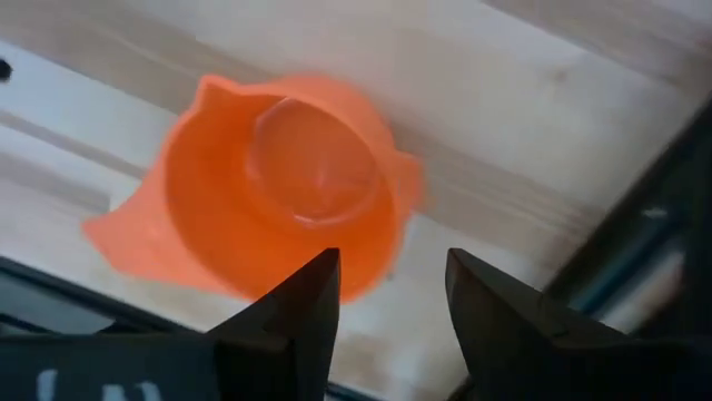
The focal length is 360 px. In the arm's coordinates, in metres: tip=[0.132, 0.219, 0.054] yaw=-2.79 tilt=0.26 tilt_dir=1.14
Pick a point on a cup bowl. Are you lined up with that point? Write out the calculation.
Cup bowl: at (283, 183)
Spot straight below the gripper: (398, 247)
Gap right in the picture ≈ -0.055 m
Gap up in the picture ≈ -0.003 m
Picture right, in the arm's axes = (cos(yaw), sin(yaw)) = (cos(-2.79), sin(-2.79)) = (-0.939, -0.344)
Picture up, in the arm's axes = (-sin(yaw), cos(yaw)) = (0.344, -0.939)
Move = gap right × picture right + gap up × picture up = -0.055 × (-0.939, -0.344) + (-0.003) × (0.344, -0.939) = (0.051, 0.022) m
Target = tip + move = (0.132, 0.219) + (0.051, 0.022) = (0.183, 0.241) m
Length of the move = √(0.051² + 0.022²) = 0.056 m
Lined up (within 0.02 m)? 0.056 ≥ 0.02, so no
